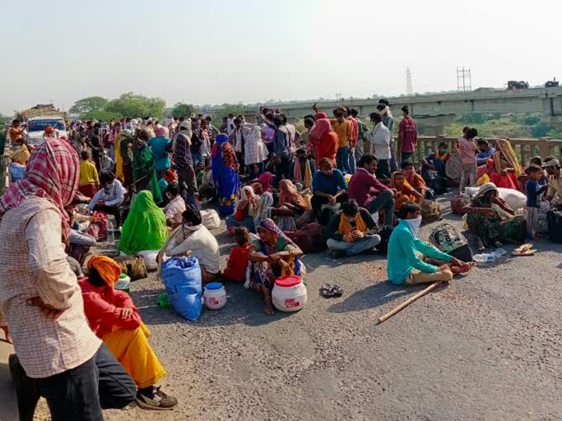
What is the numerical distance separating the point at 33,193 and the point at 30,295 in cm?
48

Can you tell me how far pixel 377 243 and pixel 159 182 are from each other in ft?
16.5

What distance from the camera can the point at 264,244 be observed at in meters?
6.55

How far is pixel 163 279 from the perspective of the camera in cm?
627

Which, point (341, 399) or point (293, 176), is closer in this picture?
point (341, 399)

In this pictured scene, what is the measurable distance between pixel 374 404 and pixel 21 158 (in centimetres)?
984

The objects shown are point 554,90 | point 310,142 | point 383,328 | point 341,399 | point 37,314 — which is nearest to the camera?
point 37,314

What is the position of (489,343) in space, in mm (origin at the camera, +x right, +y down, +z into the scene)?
(1870, 1194, 5055)

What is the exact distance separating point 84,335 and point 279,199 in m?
6.26

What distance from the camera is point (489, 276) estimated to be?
672 centimetres

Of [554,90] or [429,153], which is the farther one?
[554,90]

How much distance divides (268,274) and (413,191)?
11.6 feet

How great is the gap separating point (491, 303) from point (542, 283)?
3.13ft

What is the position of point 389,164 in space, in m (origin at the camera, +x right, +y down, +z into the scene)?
(2.23, -0.95, 11.52)

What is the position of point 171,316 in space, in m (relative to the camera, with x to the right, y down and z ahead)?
(-1.21, 1.18, 6.19)

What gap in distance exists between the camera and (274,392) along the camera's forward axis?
455cm

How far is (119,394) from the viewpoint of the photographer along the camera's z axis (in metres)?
3.26

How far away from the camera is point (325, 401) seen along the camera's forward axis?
172 inches

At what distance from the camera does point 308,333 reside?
5564mm

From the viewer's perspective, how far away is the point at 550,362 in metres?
4.67

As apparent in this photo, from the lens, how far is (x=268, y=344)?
5.39m

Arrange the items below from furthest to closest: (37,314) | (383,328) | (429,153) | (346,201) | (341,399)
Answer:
(429,153) > (346,201) > (383,328) > (341,399) > (37,314)

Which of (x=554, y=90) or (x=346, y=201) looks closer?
(x=346, y=201)
